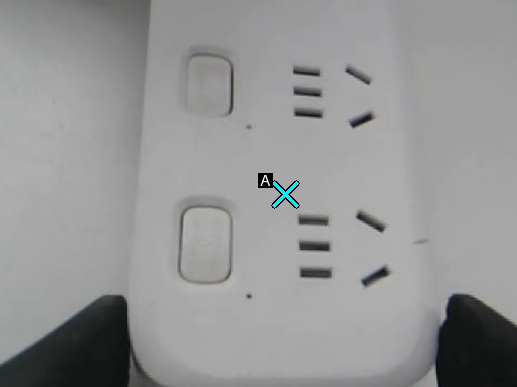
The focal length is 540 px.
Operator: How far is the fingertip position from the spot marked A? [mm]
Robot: Distance from the fingertips to the spot marked A: 36 mm.
